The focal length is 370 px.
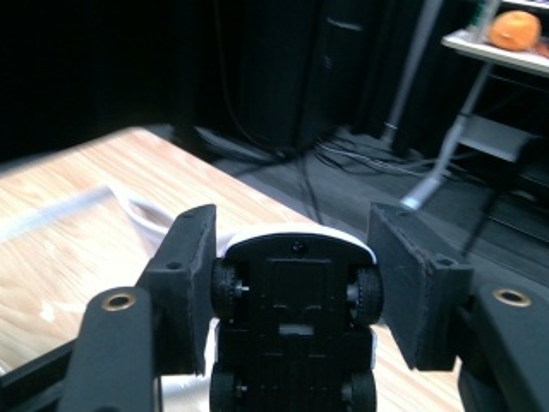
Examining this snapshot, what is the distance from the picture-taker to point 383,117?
2050 millimetres

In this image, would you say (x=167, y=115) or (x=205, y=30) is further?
(x=167, y=115)

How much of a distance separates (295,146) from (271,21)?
549 mm

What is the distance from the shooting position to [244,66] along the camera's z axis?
4.976 ft

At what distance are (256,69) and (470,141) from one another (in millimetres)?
989

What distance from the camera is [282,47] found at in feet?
4.73

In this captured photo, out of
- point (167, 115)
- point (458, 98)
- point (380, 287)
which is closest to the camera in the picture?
point (380, 287)

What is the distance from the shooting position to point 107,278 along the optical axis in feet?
1.38

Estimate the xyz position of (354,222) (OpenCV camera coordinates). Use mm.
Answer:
(328, 68, 1554)

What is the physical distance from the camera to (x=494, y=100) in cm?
169.7

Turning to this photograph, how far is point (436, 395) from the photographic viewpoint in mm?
371

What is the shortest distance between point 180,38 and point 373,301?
4.991ft

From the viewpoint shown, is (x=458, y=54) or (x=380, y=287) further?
(x=458, y=54)

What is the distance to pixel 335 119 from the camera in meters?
1.97

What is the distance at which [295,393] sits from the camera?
0.09 meters

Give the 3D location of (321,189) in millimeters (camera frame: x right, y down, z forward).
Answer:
(213, -74, 1703)

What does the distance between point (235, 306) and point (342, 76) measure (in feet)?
6.05
